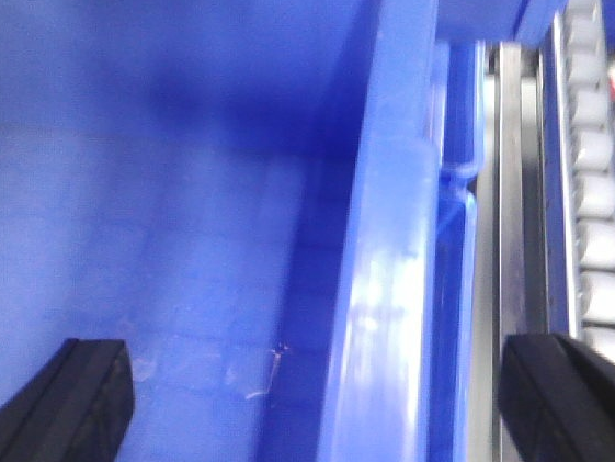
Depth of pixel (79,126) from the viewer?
Roughly 341 millimetres.

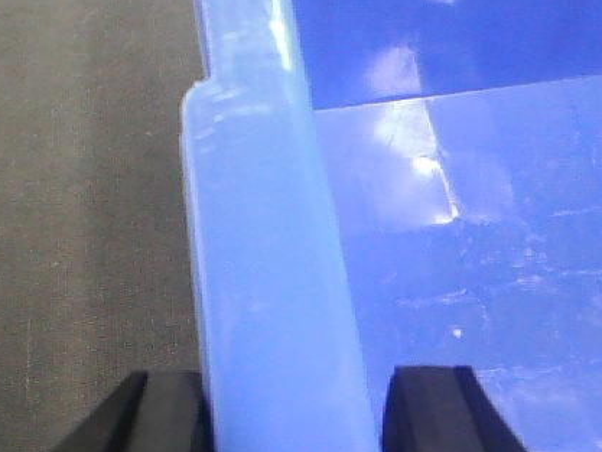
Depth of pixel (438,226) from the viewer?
Roughly 302 millimetres.

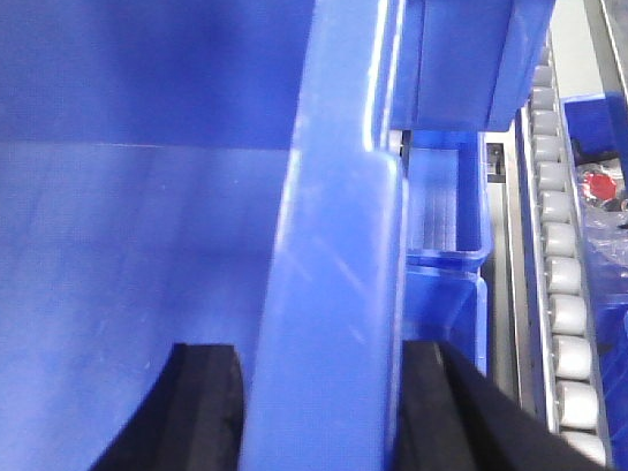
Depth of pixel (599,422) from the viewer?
Roughly 422 millimetres.

